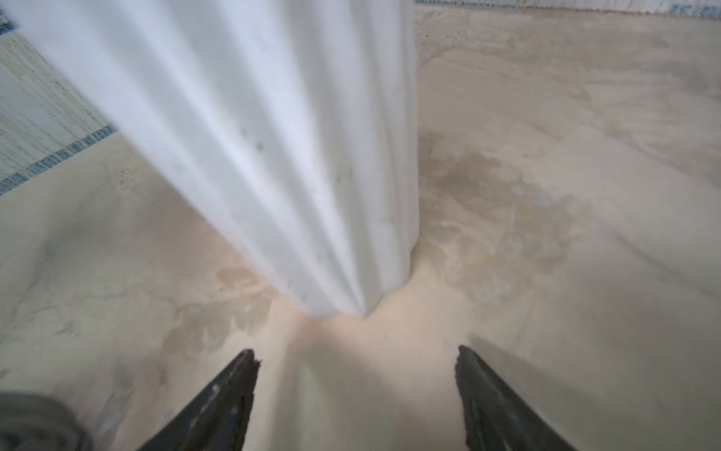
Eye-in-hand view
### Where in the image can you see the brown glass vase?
No brown glass vase visible

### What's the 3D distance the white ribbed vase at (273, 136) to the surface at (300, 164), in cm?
0.8

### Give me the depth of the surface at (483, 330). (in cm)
10.5

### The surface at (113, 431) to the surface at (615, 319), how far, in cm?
21.6

